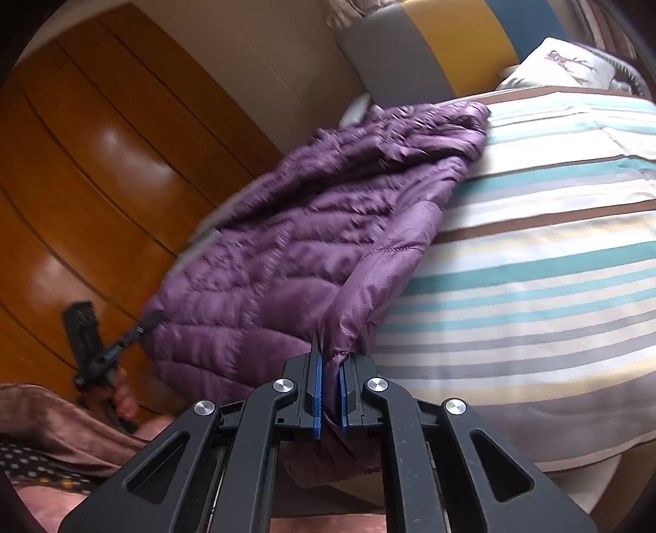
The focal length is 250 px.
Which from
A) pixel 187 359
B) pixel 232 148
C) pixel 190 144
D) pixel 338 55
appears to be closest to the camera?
pixel 187 359

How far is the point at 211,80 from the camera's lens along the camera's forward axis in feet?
4.394

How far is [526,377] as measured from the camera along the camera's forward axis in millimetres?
120

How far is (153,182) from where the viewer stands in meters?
1.082

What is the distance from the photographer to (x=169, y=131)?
113.9cm

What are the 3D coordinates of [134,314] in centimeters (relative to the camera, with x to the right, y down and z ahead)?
(-92.5, 20.1, 95.8)

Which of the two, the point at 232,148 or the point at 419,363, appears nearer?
the point at 419,363

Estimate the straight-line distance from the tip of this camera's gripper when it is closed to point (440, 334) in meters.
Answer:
0.105

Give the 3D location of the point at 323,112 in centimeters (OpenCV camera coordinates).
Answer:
(-2.3, -106.9, 146.3)

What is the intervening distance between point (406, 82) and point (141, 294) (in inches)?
62.80

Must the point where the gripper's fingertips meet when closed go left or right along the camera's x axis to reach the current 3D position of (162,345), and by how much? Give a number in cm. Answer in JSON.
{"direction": "left", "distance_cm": 21.0}

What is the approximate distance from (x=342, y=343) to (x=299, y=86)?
175.8 centimetres

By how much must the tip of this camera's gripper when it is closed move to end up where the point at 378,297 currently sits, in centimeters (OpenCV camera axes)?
(2.6, -2.4, 0.1)

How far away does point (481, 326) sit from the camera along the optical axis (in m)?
0.165

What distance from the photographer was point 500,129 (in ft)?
0.895

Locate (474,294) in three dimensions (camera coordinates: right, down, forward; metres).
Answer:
(0.123, 0.019, 0.185)

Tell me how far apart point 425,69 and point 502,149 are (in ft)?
3.023

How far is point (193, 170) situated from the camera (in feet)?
4.210

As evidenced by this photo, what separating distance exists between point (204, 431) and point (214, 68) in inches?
83.71

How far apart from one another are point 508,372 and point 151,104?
1841 millimetres

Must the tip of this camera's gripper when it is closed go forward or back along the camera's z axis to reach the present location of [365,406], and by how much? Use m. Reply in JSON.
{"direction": "back", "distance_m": 0.052}

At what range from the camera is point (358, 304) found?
129mm

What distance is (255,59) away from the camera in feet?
3.928

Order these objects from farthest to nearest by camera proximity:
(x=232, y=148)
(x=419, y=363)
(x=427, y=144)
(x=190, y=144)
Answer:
(x=232, y=148)
(x=190, y=144)
(x=427, y=144)
(x=419, y=363)

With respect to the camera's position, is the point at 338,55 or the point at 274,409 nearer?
the point at 274,409

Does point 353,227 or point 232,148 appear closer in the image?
point 353,227

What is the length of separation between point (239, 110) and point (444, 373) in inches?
80.14
